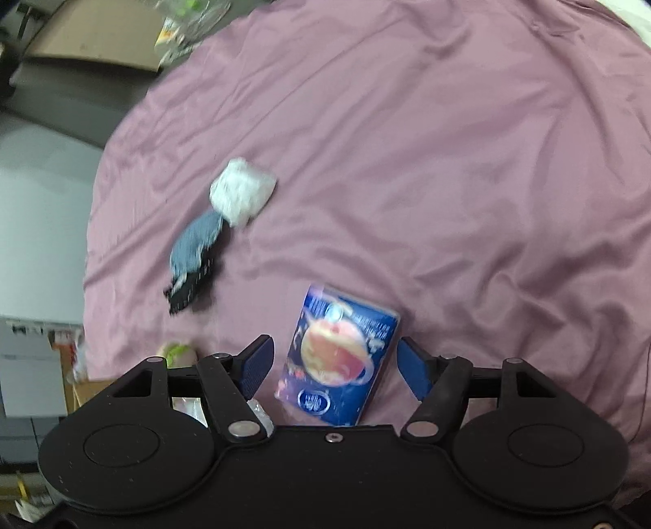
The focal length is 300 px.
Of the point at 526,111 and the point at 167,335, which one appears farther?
the point at 167,335

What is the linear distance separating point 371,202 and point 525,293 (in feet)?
0.326

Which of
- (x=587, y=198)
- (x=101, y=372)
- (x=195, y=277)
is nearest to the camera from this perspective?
(x=587, y=198)

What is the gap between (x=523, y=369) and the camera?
0.252ft

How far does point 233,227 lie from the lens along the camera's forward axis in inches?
8.86

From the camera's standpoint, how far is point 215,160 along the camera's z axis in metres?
0.256

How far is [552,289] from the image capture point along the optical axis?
123 millimetres

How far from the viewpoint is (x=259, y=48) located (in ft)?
0.806

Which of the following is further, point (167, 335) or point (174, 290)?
point (167, 335)

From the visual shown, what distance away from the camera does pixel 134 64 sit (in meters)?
0.441

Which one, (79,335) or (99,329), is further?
(79,335)

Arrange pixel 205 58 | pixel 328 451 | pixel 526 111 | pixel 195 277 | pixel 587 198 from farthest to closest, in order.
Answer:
1. pixel 205 58
2. pixel 195 277
3. pixel 526 111
4. pixel 587 198
5. pixel 328 451

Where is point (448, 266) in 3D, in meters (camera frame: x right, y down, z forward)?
(0.059, -0.002, 0.150)

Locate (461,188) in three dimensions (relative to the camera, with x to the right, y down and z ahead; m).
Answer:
(0.069, -0.045, 0.152)

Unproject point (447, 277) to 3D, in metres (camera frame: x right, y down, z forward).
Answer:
(0.058, 0.004, 0.149)

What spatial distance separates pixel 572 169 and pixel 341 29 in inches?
8.38

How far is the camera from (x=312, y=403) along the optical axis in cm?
13.5

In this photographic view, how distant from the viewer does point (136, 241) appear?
31.3cm

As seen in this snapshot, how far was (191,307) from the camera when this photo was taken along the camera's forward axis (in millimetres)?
239

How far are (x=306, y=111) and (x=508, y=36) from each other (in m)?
0.168

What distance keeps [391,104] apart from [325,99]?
5.2 cm

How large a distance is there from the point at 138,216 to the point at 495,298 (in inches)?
15.07

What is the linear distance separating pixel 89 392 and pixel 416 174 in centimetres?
35.5
